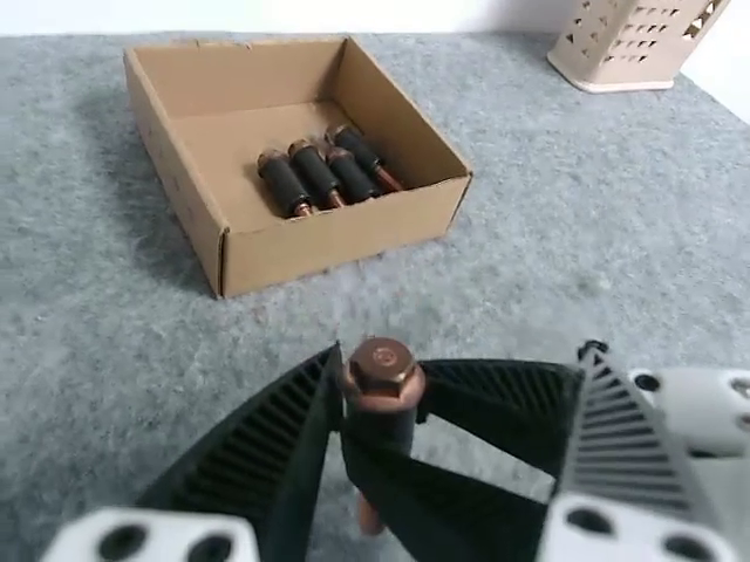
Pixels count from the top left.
Which would need a smaller patch of clear table to be put down, the cardboard box @ (x=215, y=104) or the coppery hex-headed bolt @ (x=381, y=365)? Answer in JSON.
Answer: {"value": "the coppery hex-headed bolt"}
For the sentence 'the coppery hex-headed bolt @ (x=381, y=365) is ___ than the cardboard box @ (x=215, y=104)', which word would give a wrong statement, bigger or smaller? Answer in JSON.
Answer: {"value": "bigger"}
Sliding the camera sideways to get the cardboard box @ (x=215, y=104) out of the shot quickest, which way should it move, right or left? Answer in JSON.
Answer: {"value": "right"}
